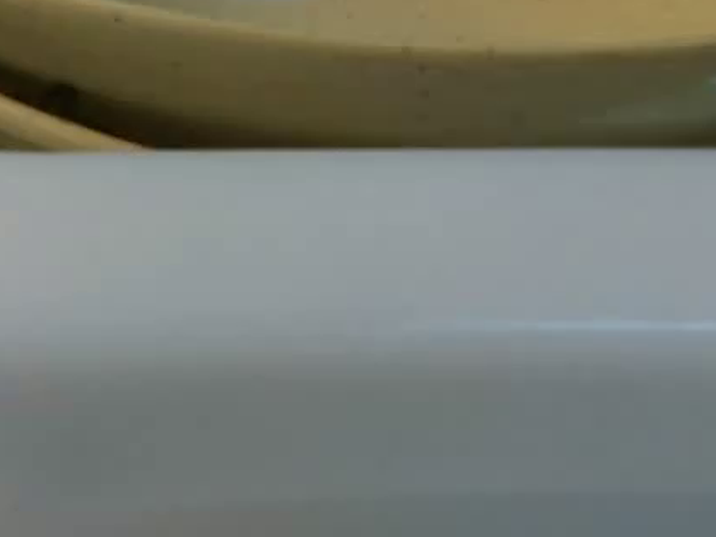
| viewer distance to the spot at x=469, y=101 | 6.8 inches. |
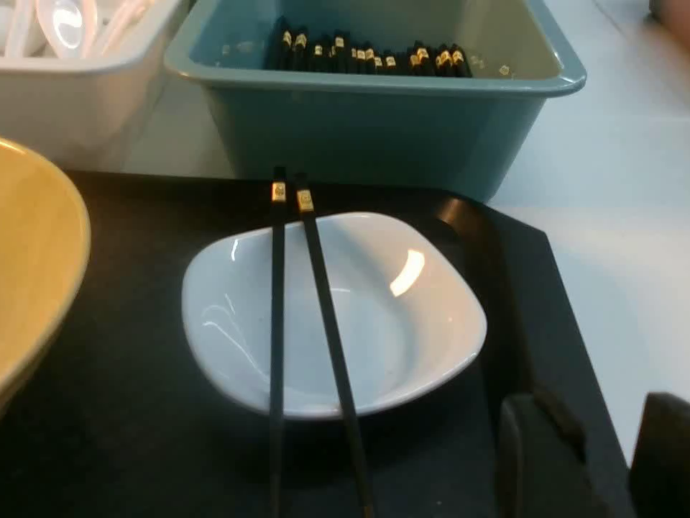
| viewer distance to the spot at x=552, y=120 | 20.8 inches. |
